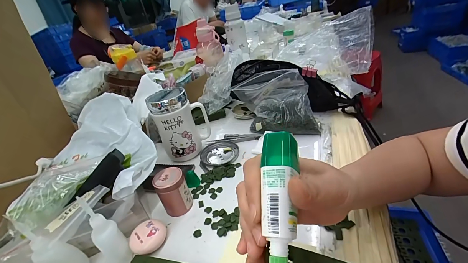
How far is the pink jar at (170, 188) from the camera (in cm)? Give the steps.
Edges: (162, 169), (183, 214)
Physical size parallel to the image plane ≈ 7.7 cm
Apparent size = √((183 − 162)² + (214 − 169)²) = 50 px
Focal length ≈ 220 px
Distance = focal length × physical size / apparent size = 220 × 7.7 / 50 = 33.9 cm
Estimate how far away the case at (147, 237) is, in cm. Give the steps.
Edges: (129, 237), (166, 237)
Physical size parallel to the image plane ≈ 5.1 cm
Apparent size = 166 − 129 = 37 px
Distance = focal length × physical size / apparent size = 220 × 5.1 / 37 = 30.3 cm
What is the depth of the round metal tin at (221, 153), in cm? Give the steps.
Edges: (200, 159), (238, 148)
Physical size parallel to the image plane ≈ 8.3 cm
Apparent size = √((238 − 200)² + (159 − 148)²) = 40 px
Distance = focal length × physical size / apparent size = 220 × 8.3 / 40 = 45.7 cm
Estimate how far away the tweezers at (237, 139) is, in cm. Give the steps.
Edges: (207, 141), (259, 138)
Physical size parallel to the image plane ≈ 11.4 cm
Apparent size = √((259 − 207)² + (141 − 138)²) = 52 px
Distance = focal length × physical size / apparent size = 220 × 11.4 / 52 = 48.2 cm
